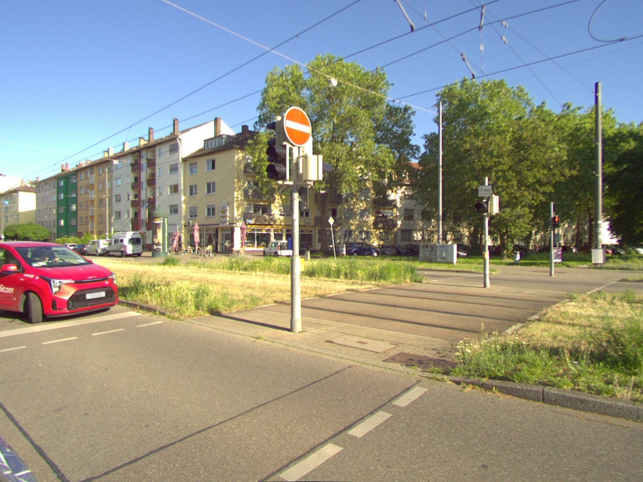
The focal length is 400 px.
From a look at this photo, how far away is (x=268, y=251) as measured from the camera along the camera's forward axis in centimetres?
4452

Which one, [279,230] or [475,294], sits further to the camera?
[279,230]

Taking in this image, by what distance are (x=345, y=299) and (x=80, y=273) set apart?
5.80 meters

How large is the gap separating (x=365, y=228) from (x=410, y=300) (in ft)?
157

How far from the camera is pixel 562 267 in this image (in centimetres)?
2561

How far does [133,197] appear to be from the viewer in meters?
63.6

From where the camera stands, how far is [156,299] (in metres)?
8.78

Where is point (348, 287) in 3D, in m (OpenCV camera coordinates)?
(0.80, 1.37, 12.11)

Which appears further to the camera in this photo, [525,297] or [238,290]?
[238,290]

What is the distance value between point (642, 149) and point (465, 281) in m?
34.7

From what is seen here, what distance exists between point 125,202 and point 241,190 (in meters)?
28.1

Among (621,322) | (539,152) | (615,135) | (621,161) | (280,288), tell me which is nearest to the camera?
(621,322)

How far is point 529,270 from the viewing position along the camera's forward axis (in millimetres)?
23647

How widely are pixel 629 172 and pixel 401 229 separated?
28.0 metres

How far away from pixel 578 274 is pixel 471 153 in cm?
1452

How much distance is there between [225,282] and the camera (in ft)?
44.9

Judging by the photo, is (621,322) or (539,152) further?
(539,152)

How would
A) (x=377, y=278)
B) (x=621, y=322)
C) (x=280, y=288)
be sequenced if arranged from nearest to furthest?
(x=621, y=322)
(x=280, y=288)
(x=377, y=278)

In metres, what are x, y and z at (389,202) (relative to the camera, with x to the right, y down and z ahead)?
(8.57, -4.77, 51.36)

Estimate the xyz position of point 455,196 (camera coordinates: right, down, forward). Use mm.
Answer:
(15853, -5168, 48253)

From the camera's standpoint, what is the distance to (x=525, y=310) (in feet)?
26.7

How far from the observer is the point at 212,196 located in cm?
4973

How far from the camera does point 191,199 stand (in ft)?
173
